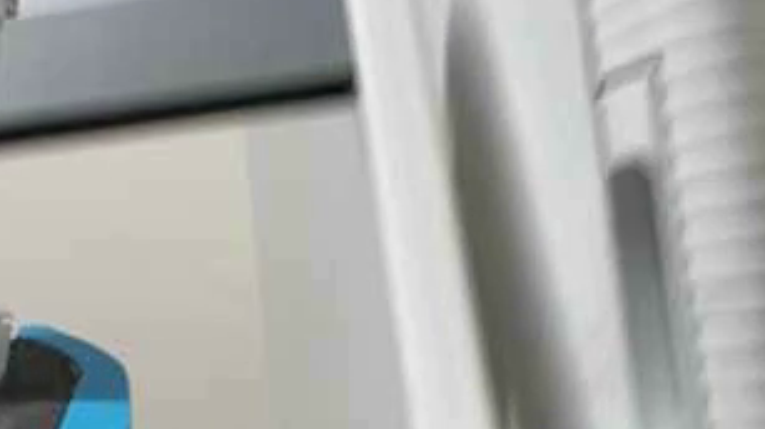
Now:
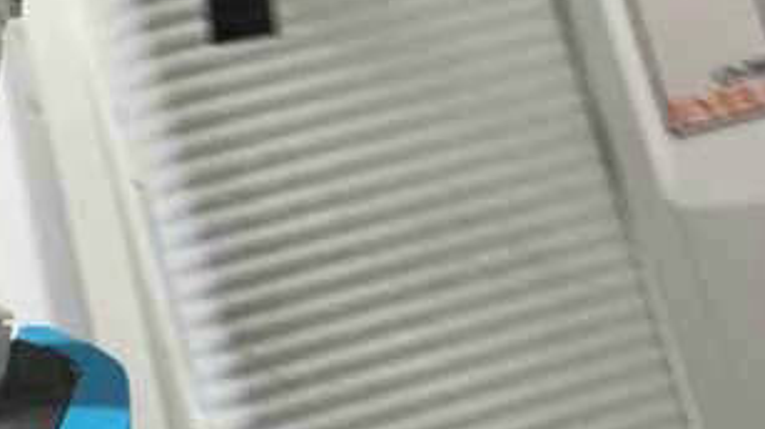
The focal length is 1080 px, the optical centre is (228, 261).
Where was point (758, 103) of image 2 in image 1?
out of view
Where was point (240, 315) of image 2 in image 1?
out of view
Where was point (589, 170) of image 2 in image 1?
out of view
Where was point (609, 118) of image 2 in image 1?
out of view
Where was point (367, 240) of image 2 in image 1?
out of view
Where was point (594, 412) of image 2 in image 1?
out of view
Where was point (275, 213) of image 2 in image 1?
out of view
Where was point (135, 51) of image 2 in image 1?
out of view
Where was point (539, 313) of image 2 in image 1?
out of view
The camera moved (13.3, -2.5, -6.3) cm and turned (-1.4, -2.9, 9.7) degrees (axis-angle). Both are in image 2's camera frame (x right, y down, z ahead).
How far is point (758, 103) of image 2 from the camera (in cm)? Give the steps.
Same point in image 1: out of view, so can't triangulate
Depth ≈ 31.4 cm
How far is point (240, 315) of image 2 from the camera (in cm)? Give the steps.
Same point in image 1: out of view, so can't triangulate
Depth ≈ 29.4 cm
